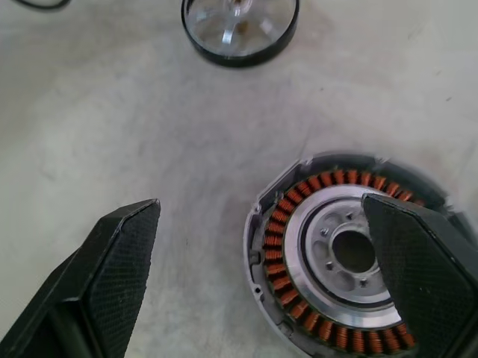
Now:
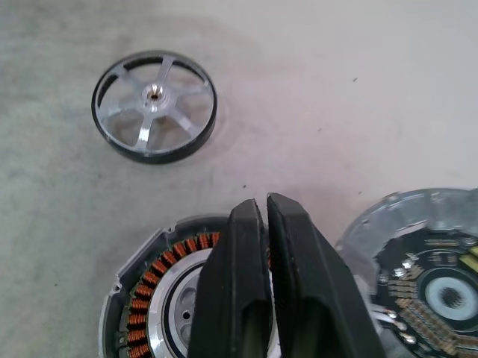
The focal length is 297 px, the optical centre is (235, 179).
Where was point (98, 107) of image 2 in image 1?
[187, 12]
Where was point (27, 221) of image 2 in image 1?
[130, 112]
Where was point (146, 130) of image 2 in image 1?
[229, 34]
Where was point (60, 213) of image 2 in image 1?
[155, 107]
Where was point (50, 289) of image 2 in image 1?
[150, 164]
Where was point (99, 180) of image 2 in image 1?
[187, 81]
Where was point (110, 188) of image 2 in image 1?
[197, 88]
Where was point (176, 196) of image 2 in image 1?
[256, 97]
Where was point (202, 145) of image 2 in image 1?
[283, 50]
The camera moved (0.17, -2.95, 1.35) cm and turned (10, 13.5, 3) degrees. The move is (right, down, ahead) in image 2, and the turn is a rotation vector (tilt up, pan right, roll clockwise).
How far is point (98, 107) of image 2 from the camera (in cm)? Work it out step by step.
Same point in image 1: (187, 12)
Lens distortion: small
Corrected for the turn = (187, 12) rotated by (-10, -13.5, -3) degrees = (110, 70)
Shift in y = 70 - 107 = -37 px
Pixels from centre = 70 - 179 = -109 px
Depth = (focal length * move down - pixels from centre * move ahead) / shift = (297 * (-2.95) - (-109) * 1.35) / (-37) = (-876.15 - (-147.15)) / (-37) = -729 / (-37) = 19.7 cm
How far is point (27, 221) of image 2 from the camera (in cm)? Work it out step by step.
Same point in image 1: (130, 112)
Lens distortion: small
Corrected for the turn = (130, 112) rotated by (-10, -13.5, -3) degrees = (44, 168)
Shift in y = 168 - 221 = -53 px
Pixels from centre = 168 - 179 = -11 px
Depth = (focal length * move down - pixels from centre * move ahead) / shift = (297 * (-2.95) - (-11) * 1.35) / (-53) = (-876.15 - (-14.85)) / (-53) = -861.3 / (-53) = 16.3 cm
